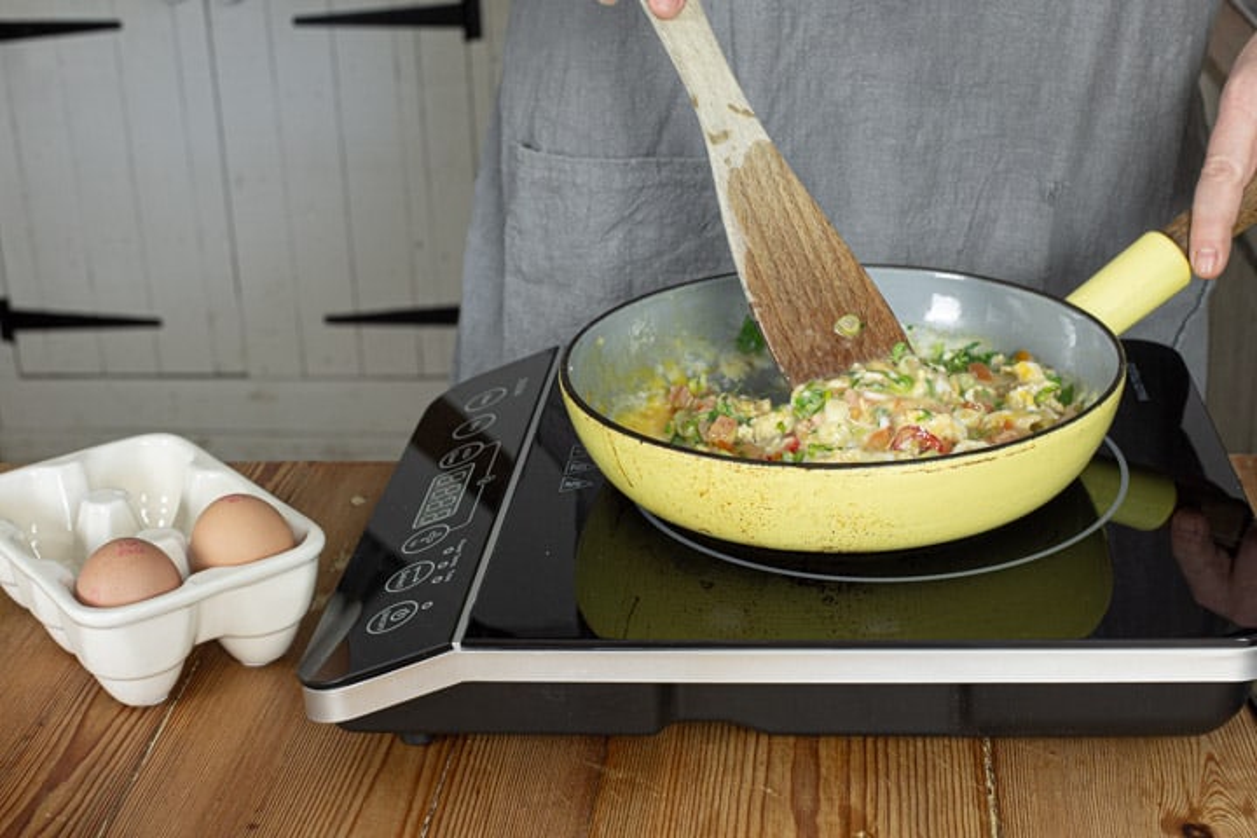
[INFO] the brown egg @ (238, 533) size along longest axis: 49 mm
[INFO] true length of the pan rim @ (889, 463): 276 mm
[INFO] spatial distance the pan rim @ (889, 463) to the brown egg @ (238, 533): 321 mm
